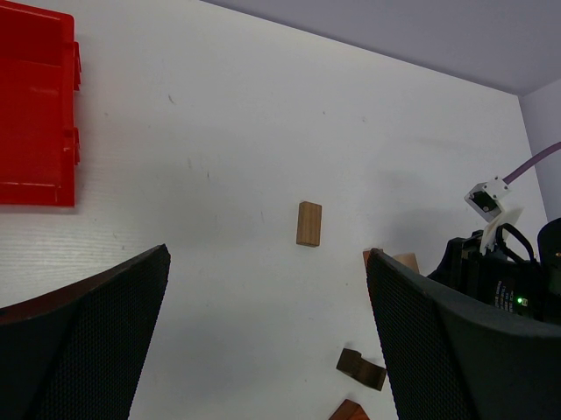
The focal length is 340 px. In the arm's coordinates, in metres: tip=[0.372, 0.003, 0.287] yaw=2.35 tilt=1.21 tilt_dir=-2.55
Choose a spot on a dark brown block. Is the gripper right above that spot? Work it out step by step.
Dark brown block: pixel (308, 231)
Going straight down, the gripper lands at: (168, 287)
Gap right in the picture ≈ 0.179 m
Gap up in the picture ≈ 0.083 m
Picture right, in the arm's axes = (cos(yaw), sin(yaw)) = (cos(2.35), sin(2.35)) = (-0.703, 0.711)
Picture up, in the arm's axes = (-sin(yaw), cos(yaw)) = (-0.711, -0.703)
Move = gap right × picture right + gap up × picture up = 0.179 × (-0.703, 0.711) + 0.083 × (-0.711, -0.703) = (-0.185, 0.069) m
Target = tip + move = (0.372, 0.003) + (-0.185, 0.069) = (0.187, 0.072) m
Length of the move = √((-0.185)² + 0.069²) = 0.197 m
Lined up (within 0.02 m)? 0.197 ≥ 0.02, so no
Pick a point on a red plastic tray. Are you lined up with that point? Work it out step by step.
Red plastic tray: pixel (39, 56)
Going straight down, the gripper lands at: (168, 287)
Gap right in the picture ≈ -0.163 m
Gap up in the picture ≈ 0.237 m
Picture right, in the arm's axes = (cos(yaw), sin(yaw)) = (cos(2.35), sin(2.35)) = (-0.703, 0.711)
Picture up, in the arm's axes = (-sin(yaw), cos(yaw)) = (-0.711, -0.703)
Move = gap right × picture right + gap up × picture up = -0.163 × (-0.703, 0.711) + 0.237 × (-0.711, -0.703) = (-0.054, -0.283) m
Target = tip + move = (0.372, 0.003) + (-0.054, -0.283) = (0.318, -0.280) m
Length of the move = √((-0.054)² + (-0.283)²) = 0.288 m
Lined up (within 0.02 m)? 0.288 ≥ 0.02, so no
